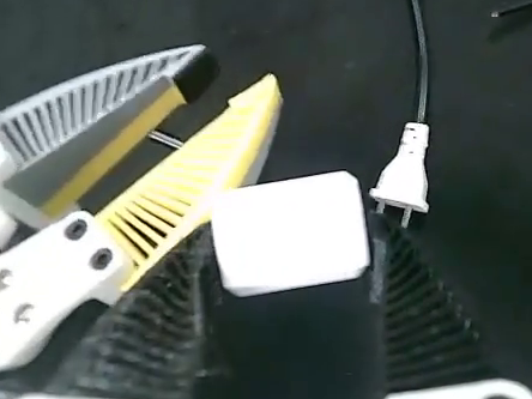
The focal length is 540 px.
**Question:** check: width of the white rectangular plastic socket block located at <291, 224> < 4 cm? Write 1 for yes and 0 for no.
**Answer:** 1

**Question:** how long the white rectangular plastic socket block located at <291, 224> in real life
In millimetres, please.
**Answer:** 34 mm

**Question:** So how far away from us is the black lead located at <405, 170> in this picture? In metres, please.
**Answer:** 0.239 m

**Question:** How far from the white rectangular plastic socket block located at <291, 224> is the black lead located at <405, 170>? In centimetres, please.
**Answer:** 12.4 cm

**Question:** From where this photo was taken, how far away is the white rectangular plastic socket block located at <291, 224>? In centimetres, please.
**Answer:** 12.3 cm

